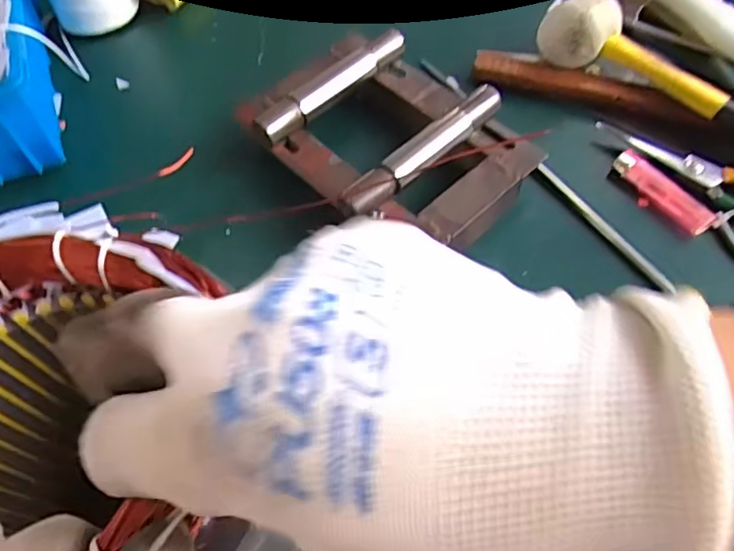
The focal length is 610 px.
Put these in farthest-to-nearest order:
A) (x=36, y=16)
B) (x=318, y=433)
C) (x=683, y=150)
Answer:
(x=36, y=16) → (x=683, y=150) → (x=318, y=433)

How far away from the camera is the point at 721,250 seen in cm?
40.1

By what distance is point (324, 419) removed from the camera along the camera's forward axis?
0.378 ft

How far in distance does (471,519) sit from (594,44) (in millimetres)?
441

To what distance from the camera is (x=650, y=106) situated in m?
0.459

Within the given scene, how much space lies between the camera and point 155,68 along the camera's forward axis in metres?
0.579

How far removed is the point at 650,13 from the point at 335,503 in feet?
1.804

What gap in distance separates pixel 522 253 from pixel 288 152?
0.179 meters

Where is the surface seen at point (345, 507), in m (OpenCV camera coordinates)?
(-0.004, 0.044, 0.115)

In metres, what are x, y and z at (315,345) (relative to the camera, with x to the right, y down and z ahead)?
(-0.010, 0.014, 0.121)

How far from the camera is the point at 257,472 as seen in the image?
0.113 m

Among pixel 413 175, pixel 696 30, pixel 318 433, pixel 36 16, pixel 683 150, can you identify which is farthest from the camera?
pixel 36 16

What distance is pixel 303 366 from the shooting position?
0.119 m

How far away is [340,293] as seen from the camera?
0.424ft

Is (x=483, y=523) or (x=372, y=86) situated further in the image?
(x=372, y=86)

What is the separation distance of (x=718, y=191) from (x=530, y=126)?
14.0 cm

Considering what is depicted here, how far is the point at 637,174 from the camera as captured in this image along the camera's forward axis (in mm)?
436

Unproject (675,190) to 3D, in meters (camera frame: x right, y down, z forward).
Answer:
(0.215, -0.059, 0.422)

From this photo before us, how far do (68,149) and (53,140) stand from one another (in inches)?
3.98

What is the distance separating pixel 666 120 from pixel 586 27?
0.092 meters

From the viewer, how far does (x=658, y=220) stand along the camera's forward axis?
422mm

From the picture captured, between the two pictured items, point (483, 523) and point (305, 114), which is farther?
point (305, 114)
